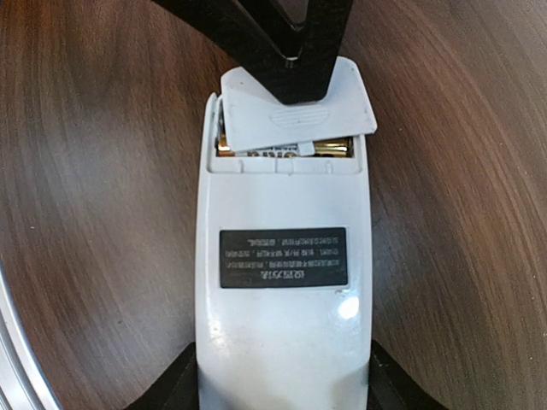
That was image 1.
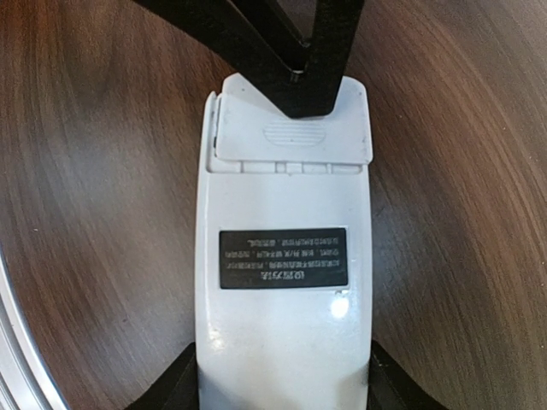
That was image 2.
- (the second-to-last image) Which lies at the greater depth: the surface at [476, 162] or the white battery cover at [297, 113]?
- The surface at [476, 162].
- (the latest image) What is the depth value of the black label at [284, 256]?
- 81 millimeters.
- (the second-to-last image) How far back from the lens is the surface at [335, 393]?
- 73 millimeters.
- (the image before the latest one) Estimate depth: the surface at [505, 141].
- 117 millimeters.
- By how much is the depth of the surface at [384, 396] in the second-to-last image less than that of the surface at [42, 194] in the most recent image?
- 30 millimeters.
